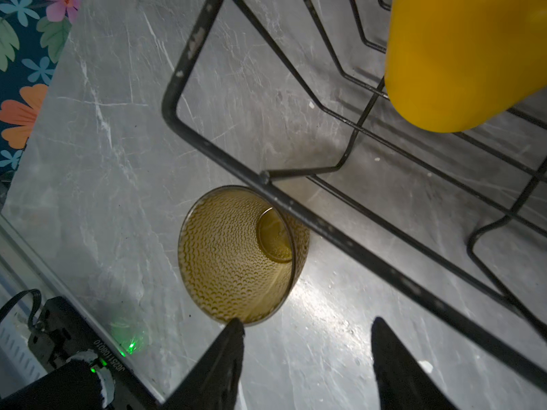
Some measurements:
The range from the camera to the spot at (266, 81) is 20cm.
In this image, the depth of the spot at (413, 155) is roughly 16cm.
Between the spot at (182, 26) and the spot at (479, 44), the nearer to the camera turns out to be the spot at (479, 44).
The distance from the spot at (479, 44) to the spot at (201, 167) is 21cm.
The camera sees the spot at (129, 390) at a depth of 25cm.
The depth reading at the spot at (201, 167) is 23cm.
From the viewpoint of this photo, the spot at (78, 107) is 29cm away.
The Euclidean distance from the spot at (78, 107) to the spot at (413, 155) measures 36cm.
